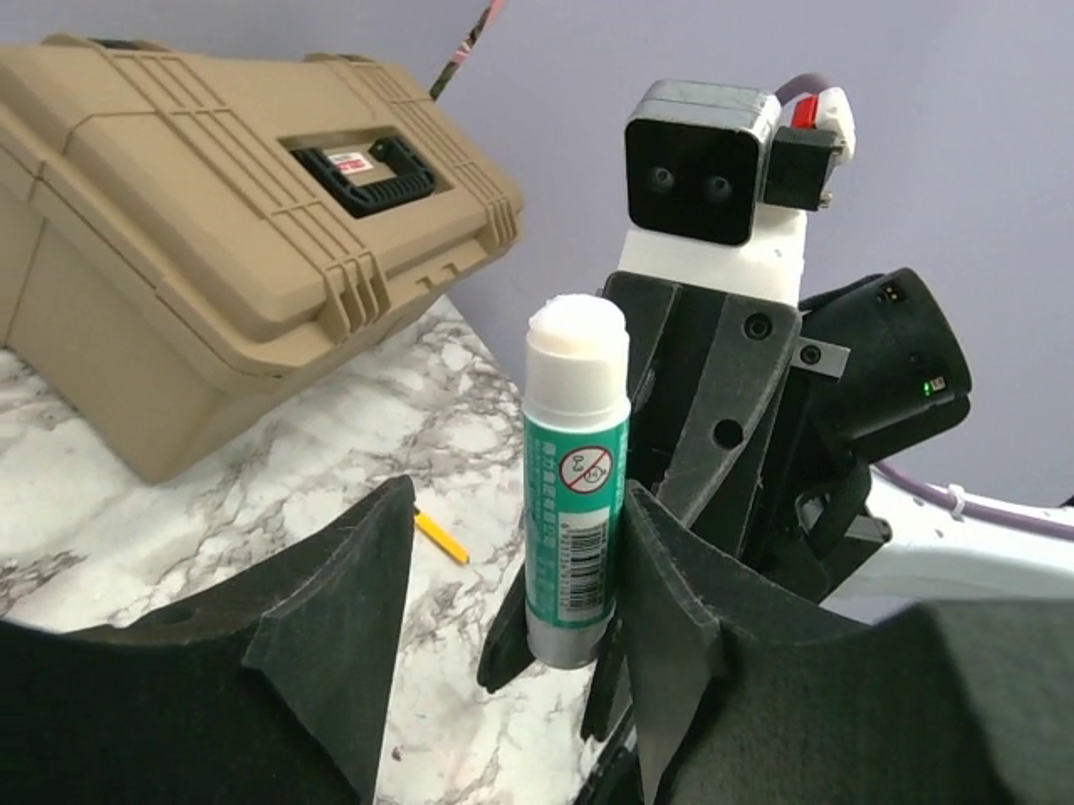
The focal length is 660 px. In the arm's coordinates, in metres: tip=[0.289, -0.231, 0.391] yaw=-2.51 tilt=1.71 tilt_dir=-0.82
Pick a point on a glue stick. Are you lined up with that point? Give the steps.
Glue stick: at (576, 406)
Spot straight below the gripper: below the image
Offset right in the image ≈ -0.016 m
Offset up in the image ≈ -0.018 m (as if seen from straight overhead; perspective puts the point's pixel above the landing spot)
Image right, in the arm's axes = (cos(yaw), sin(yaw)) = (cos(-2.51), sin(-2.51)) = (-0.807, -0.590)
Image up, in the arm's axes = (-sin(yaw), cos(yaw)) = (0.590, -0.807)
Move = offset right × image right + offset up × image up = -0.016 × (-0.807, -0.590) + (-0.018) × (0.590, -0.807) = (0.002, 0.024) m
New position = tip + move = (0.289, -0.231) + (0.002, 0.024) = (0.291, -0.207) m
Distance to move = √(0.002² + 0.024²) = 0.024 m
Lined up (within 0.02 m)? 0.024 ≥ 0.02, so no
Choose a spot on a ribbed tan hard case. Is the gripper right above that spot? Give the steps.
Ribbed tan hard case: at (225, 225)
Spot straight below the gripper: below the image
Offset right in the image ≈ -0.107 m
Offset up in the image ≈ 0.255 m
Image right, in the arm's axes = (cos(yaw), sin(yaw)) = (cos(-2.51), sin(-2.51)) = (-0.807, -0.590)
Image up, in the arm's axes = (-sin(yaw), cos(yaw)) = (0.590, -0.807)
Move = offset right × image right + offset up × image up = -0.107 × (-0.807, -0.590) + 0.255 × (0.590, -0.807) = (0.237, -0.143) m
New position = tip + move = (0.289, -0.231) + (0.237, -0.143) = (0.526, -0.374) m
Distance to move = √(0.237² + (-0.143)²) = 0.277 m
Lined up (within 0.02 m)? 0.277 ≥ 0.02, so no
